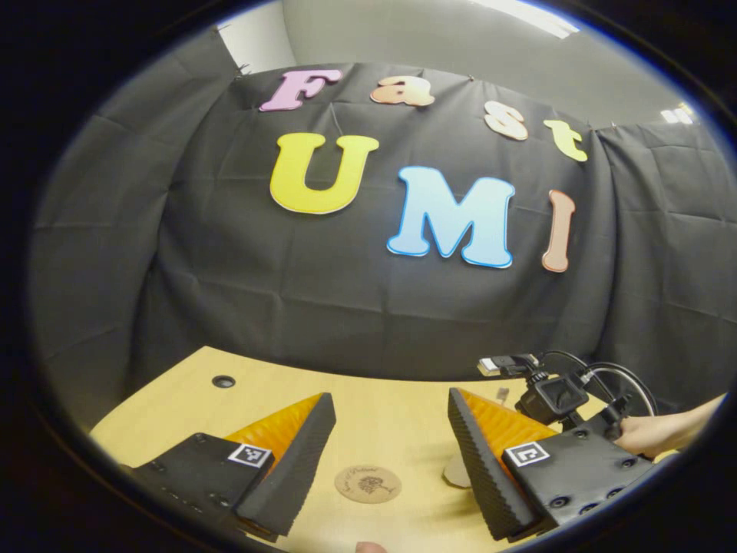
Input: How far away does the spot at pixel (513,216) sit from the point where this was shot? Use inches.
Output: I'd say 29.3 inches.
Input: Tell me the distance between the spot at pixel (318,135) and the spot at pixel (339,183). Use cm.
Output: Best guess: 24.7 centimeters.
